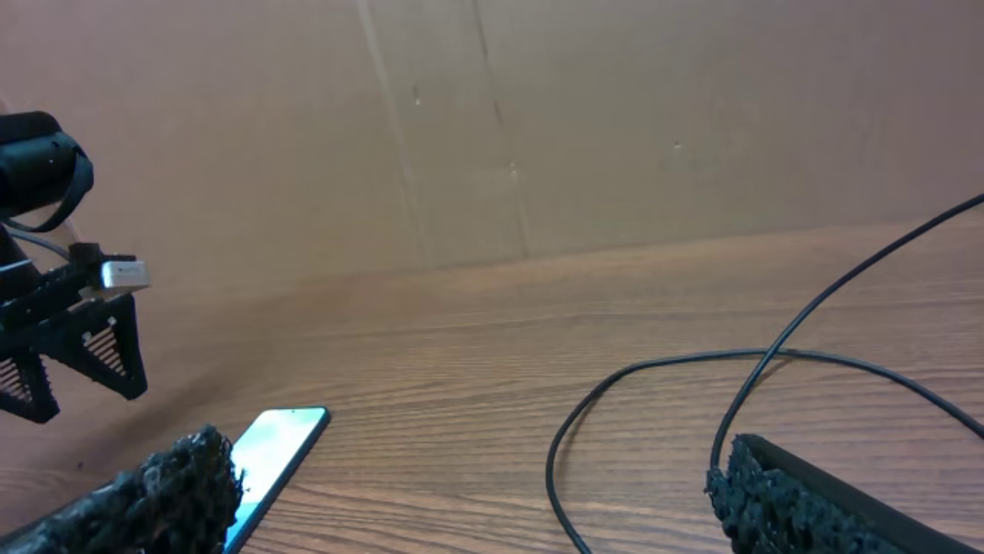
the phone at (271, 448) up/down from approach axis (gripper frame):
Down 23.0 centimeters
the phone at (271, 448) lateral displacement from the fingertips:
Left 18.1 centimeters
